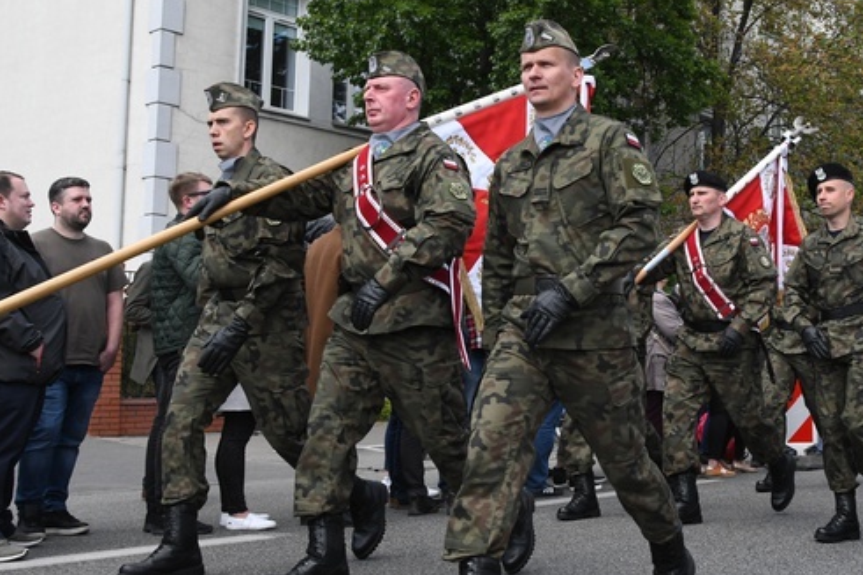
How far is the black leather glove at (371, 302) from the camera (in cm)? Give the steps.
Opposite edges: (381, 284), (353, 327)
Physical span ≈ 18.4 cm
Span in the image = √((381 − 353)² + (327 − 284)²) = 51 px
Focal length ≈ 1200 px
Depth = focal length × physical span ÷ span in the image = 1200 × 18.4 ÷ 51 = 432.9 cm
